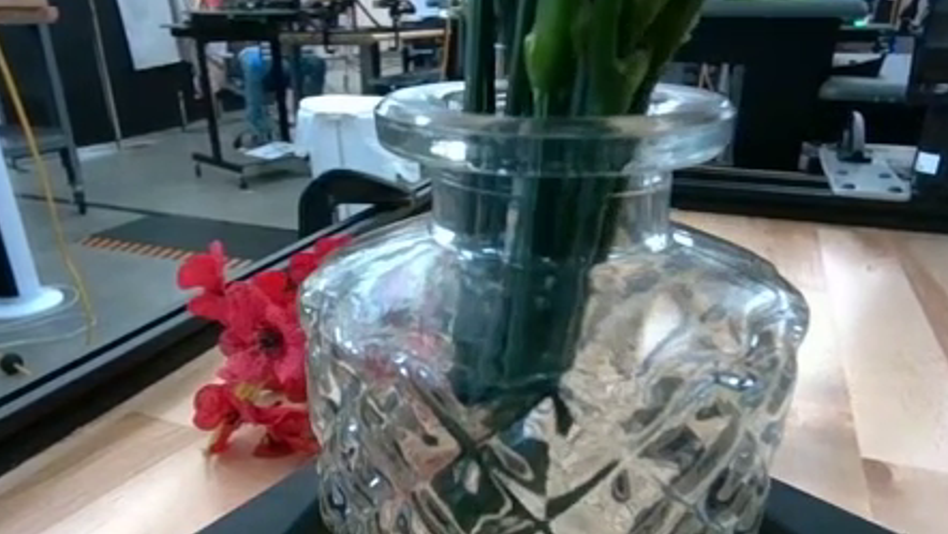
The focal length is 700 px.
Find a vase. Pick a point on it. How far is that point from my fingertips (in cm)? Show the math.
Where the fingertips would meet: pixel (525, 486), depth ~ 11.0 cm
Vase: pixel (552, 369), depth ~ 6.1 cm
Forward = object depth - fingertip depth = 6.1 - 11.0 = -4.9 cm
Right of the fingertips ~ -0.2 cm
Down from the fingertips ~ -1.9 cm
Straight-line distance = sqrt(forward**2 + right**2 + down**2) = sqrt((-4.9)**2 + (-0.2)**2 + (-1.9)**2) = 5.3 cm
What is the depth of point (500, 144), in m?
0.058
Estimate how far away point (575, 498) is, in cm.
6.4
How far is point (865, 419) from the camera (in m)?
0.266
